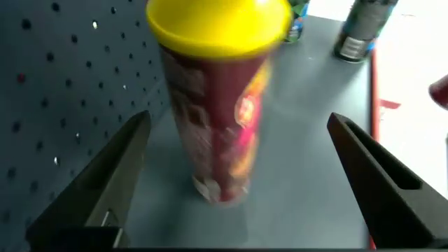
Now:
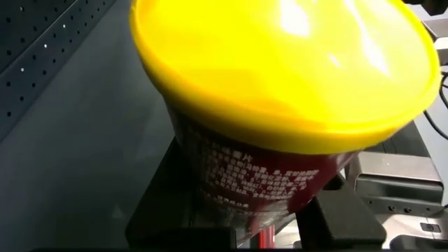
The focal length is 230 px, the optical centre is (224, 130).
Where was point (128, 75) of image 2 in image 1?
hidden
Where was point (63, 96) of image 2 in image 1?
hidden
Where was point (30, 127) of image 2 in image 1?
[172, 134]
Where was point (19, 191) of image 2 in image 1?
[166, 189]
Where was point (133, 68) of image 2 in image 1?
hidden
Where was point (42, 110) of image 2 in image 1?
hidden
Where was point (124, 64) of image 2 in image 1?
hidden
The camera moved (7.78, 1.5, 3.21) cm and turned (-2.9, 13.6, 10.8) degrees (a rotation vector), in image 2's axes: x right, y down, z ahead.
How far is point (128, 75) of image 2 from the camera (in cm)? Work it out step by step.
Match in image 1: hidden, so can't triangulate
Estimated depth ≈ 31.5 cm
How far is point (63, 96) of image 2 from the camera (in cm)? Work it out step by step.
Match in image 1: hidden, so can't triangulate
Estimated depth ≈ 28.8 cm
